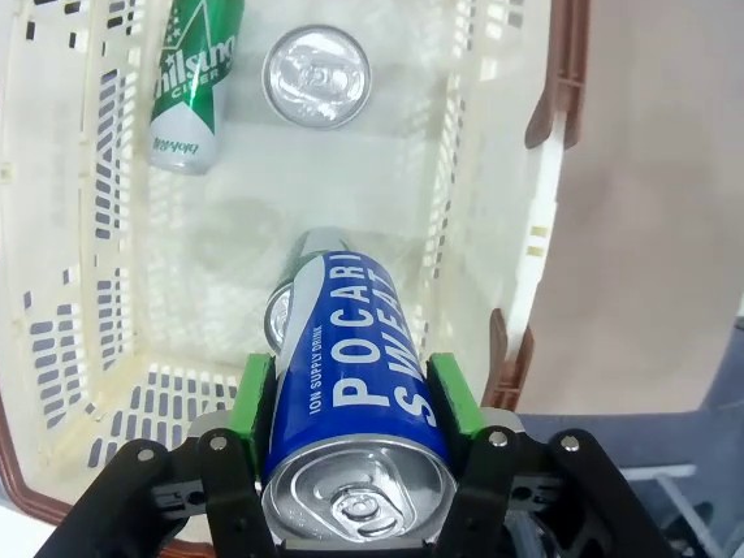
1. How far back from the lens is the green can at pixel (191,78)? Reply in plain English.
It's roughly 289 mm from the lens.
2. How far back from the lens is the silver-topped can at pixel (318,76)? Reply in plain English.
It's roughly 213 mm from the lens.
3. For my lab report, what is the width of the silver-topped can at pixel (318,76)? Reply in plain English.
Close to 52 mm.
